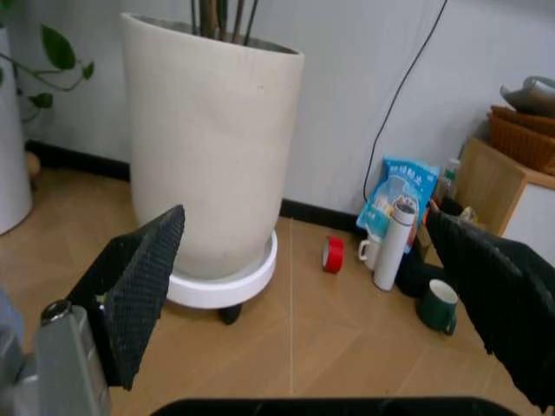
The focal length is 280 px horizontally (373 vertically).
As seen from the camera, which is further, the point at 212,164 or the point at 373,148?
the point at 373,148

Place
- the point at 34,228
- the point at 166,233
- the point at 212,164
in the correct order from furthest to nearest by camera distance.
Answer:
the point at 34,228, the point at 212,164, the point at 166,233

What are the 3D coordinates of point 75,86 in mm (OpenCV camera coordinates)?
(-750, -354, 1055)

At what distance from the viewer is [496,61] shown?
3.193 feet

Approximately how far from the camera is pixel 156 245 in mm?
96

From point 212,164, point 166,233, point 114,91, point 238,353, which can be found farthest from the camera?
point 114,91

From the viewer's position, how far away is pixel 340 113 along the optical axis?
3.478 feet

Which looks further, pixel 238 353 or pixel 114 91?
pixel 114 91

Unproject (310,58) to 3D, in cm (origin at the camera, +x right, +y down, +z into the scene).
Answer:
(13.1, -40.9, 100.5)

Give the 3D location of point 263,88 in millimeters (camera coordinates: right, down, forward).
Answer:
(-21, -176, 541)

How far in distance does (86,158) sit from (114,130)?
151 millimetres

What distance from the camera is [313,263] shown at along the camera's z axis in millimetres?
1001

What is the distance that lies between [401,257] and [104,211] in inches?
40.07

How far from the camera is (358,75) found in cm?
101.4

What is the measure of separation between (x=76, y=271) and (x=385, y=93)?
1077 millimetres

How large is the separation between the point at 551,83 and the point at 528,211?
277 millimetres

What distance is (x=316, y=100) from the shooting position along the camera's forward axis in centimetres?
105.0

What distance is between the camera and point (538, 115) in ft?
2.826

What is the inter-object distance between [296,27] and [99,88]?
0.768 metres

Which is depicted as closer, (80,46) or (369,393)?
(369,393)

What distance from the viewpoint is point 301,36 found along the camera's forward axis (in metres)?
0.982

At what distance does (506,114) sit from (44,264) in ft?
4.741

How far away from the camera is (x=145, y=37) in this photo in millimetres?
511
